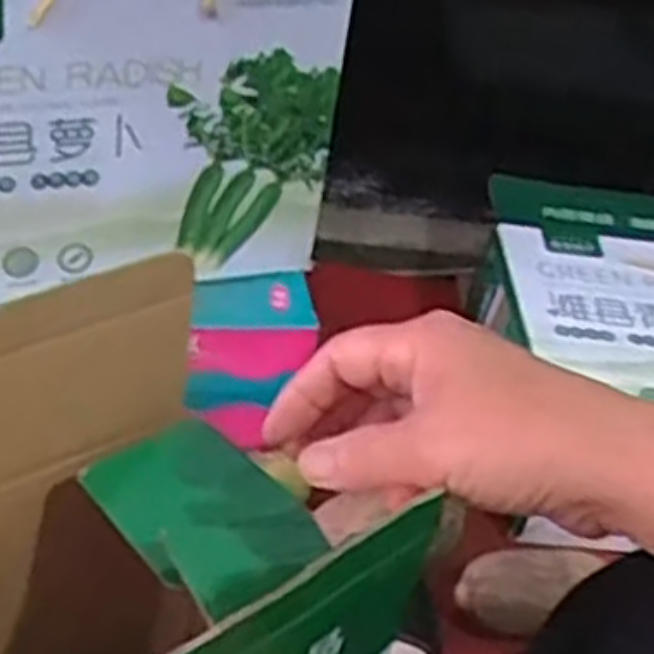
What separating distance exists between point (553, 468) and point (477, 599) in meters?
0.518

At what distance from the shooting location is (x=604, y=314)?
1.020 m

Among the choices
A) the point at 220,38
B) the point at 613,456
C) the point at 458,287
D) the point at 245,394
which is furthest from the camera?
the point at 458,287

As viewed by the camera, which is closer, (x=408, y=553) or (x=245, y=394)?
(x=408, y=553)

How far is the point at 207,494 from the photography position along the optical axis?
0.471m

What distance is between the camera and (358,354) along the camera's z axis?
0.414 meters

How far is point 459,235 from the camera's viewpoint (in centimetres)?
126.5

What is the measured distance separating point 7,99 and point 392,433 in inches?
20.22

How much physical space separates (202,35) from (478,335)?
493 millimetres

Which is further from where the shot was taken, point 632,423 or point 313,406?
point 313,406

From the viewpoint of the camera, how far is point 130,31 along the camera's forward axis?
2.596ft

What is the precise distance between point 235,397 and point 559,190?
1.409 feet

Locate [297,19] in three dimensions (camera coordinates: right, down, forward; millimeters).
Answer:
(-22, -229, 833)

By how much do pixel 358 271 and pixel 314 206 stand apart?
0.816 ft

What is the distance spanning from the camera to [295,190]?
3.091 feet

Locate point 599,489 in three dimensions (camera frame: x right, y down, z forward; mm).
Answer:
(83, 49, 355)

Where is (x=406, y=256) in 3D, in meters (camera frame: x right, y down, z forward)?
(0.085, -0.076, 1.224)

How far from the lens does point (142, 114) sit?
837 millimetres

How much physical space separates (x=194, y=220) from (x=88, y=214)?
8.8 centimetres

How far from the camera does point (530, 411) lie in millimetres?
368

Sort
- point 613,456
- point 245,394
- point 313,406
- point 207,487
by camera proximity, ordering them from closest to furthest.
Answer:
point 613,456 → point 313,406 → point 207,487 → point 245,394

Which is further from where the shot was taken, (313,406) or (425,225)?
(425,225)

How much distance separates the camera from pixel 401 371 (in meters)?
0.406
